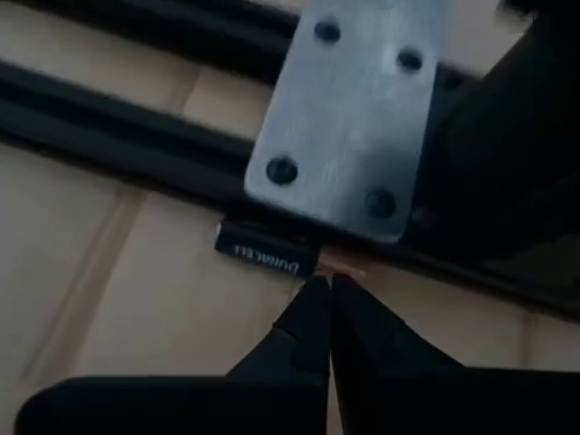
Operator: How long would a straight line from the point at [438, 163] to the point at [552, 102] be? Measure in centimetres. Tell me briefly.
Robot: The distance of the point at [438, 163] from the point at [552, 102] is about 4.2cm.
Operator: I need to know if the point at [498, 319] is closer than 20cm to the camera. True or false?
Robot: true
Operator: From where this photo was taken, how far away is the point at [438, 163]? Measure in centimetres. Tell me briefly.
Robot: The range from the camera to the point at [438, 163] is 11.8cm.
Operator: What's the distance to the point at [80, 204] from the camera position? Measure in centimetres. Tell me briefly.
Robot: The point at [80, 204] has a depth from the camera of 12.7cm.
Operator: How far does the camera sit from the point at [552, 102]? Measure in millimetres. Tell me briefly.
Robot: The point at [552, 102] appears at a camera distance of 77mm.
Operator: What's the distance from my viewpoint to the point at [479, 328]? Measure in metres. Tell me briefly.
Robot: The point at [479, 328] is at a depth of 0.131m.
